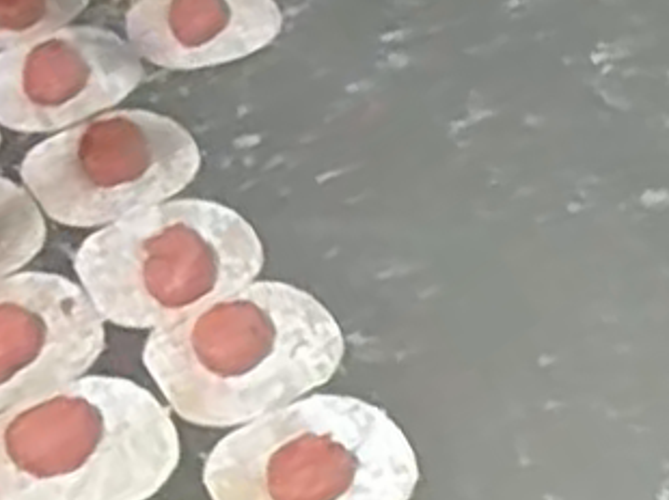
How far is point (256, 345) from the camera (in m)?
0.667
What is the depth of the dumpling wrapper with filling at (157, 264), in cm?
70.9
